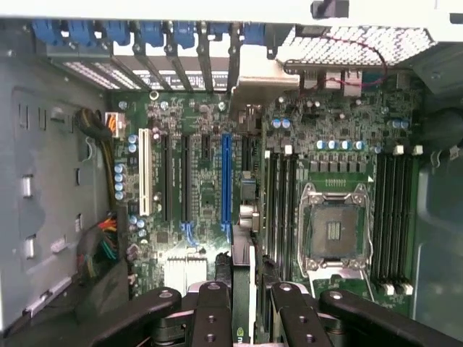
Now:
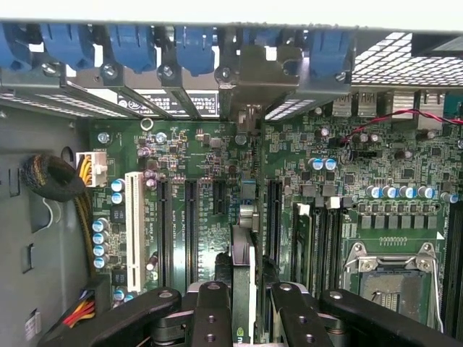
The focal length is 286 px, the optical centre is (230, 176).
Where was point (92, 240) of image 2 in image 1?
[114, 179]
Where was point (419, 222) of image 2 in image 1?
[353, 167]
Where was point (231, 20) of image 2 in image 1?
[196, 18]
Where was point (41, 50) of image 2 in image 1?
[101, 36]
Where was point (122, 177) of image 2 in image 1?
[136, 133]
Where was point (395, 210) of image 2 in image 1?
[336, 159]
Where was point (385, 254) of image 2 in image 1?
[329, 192]
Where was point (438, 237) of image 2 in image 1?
[369, 180]
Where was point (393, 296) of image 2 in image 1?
[336, 224]
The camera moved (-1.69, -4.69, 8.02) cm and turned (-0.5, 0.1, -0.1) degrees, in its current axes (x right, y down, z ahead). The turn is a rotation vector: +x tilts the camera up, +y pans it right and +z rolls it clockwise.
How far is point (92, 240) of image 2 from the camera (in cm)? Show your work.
Same point in image 1: (114, 179)
Lens distortion: small
Without the rotation = (114, 179) rotated by (0.5, -0.1, 0.1) degrees = (113, 176)
Parallax in y = 176 - 240 = -64 px
Pixels from centre = 176 - 176 = 0 px
Depth = (focal length * move down - pixels from centre * move ahead) / parallax = (286 * (-4.69) - 0 * 8.02) / (-64) = (-1341.34 - 0) / (-64) = -1341.34 / (-64) = 21.0 cm
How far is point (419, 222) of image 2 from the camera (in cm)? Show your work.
Same point in image 1: (353, 167)
Lens distortion: small
Without the rotation = (353, 167) rotated by (0.5, -0.1, 0.1) degrees = (352, 165)
Parallax in x = 352 - 419 = -67 px
Pixels from centre = 352 - 230 = 122 px
Depth = (focal length * move right - pixels from centre * move ahead) / parallax = (286 * (-1.69) - 122 * 8.02) / (-67) = (-483.34 - 978.44) / (-67) = -1461.78 / (-67) = 21.8 cm
